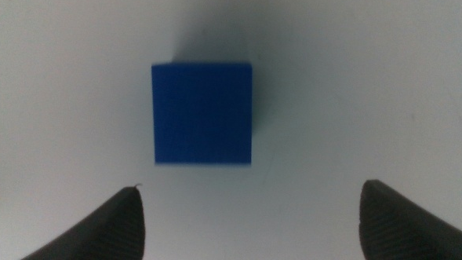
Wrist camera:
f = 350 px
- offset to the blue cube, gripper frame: Left by 0.9 inches; up by 0.3 inches; forward by 2.5 inches
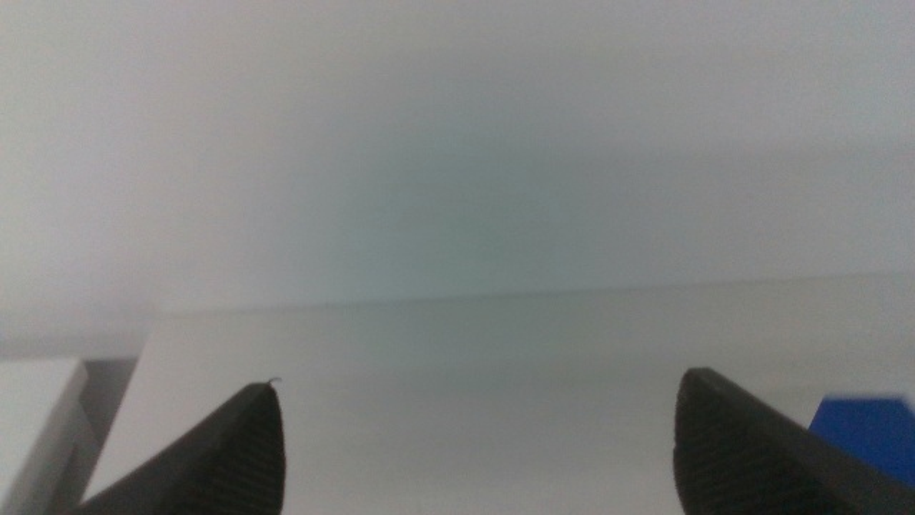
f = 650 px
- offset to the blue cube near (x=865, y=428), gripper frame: Right by 9.0 inches; down by 6.2 inches; forward by 8.0 inches
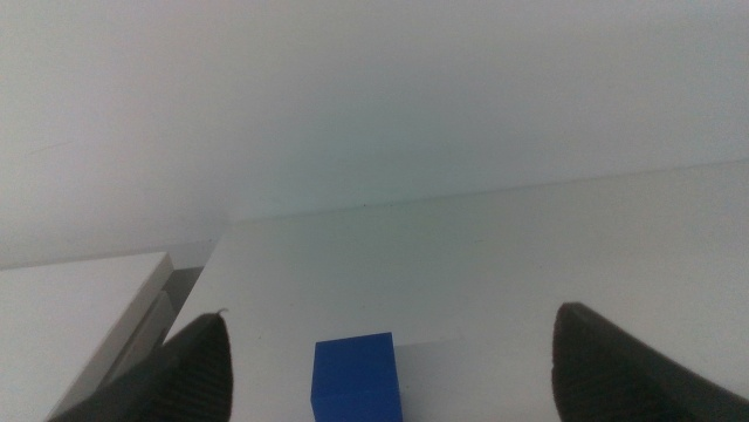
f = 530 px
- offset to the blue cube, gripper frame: Left by 0.6 inches; down by 5.3 inches; forward by 6.0 inches
